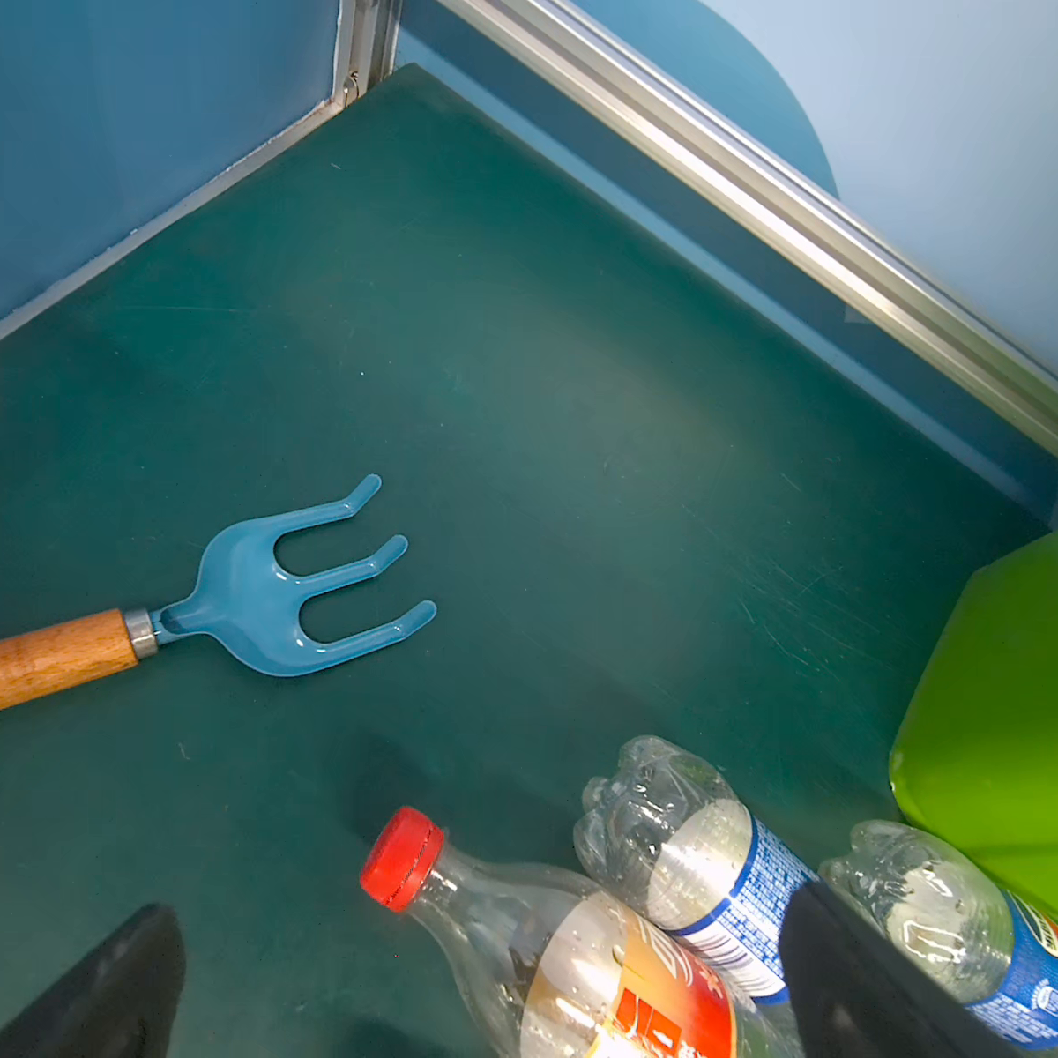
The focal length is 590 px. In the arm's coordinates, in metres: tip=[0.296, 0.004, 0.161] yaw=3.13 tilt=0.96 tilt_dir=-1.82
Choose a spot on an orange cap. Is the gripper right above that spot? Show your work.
Orange cap: at (409, 843)
Spot straight below the gripper: (336, 908)
Offset right in the picture ≈ 0.016 m
Offset up in the picture ≈ 0.018 m
Picture right, in the arm's axes = (cos(yaw), sin(yaw)) = (cos(3.13), sin(3.13)) = (-1.000, 0.012)
Picture up, in the arm's axes = (-sin(yaw), cos(yaw)) = (-0.012, -1.000)
Move = offset right · picture right + offset up · picture up = 0.016 · (-1.000, 0.012) + 0.018 · (-0.012, -1.000) = (-0.016, -0.018) m
Target = tip + move = (0.296, 0.004) + (-0.016, -0.018) = (0.280, -0.014) m
Length of the move = √((-0.016)² + (-0.018)²) = 0.024 m
Lined up (within 0.02 m)? 0.024 ≥ 0.02, so no
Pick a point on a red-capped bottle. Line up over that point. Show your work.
Red-capped bottle: at (574, 982)
Spot straight below the gripper: (336, 908)
Offset right in the picture ≈ 0.067 m
Offset up in the picture ≈ -0.019 m
Picture right, in the arm's axes = (cos(yaw), sin(yaw)) = (cos(3.13), sin(3.13)) = (-1.000, 0.012)
Picture up, in the arm's axes = (-sin(yaw), cos(yaw)) = (-0.012, -1.000)
Move = offset right · picture right + offset up · picture up = 0.067 · (-1.000, 0.012) + (-0.019) · (-0.012, -1.000) = (-0.067, 0.020) m
Target = tip + move = (0.296, 0.004) + (-0.067, 0.020) = (0.229, 0.024) m
Length of the move = √((-0.067)² + 0.020²) = 0.070 m
Lined up already (within 0.02 m)? 0.070 ≥ 0.02, so no
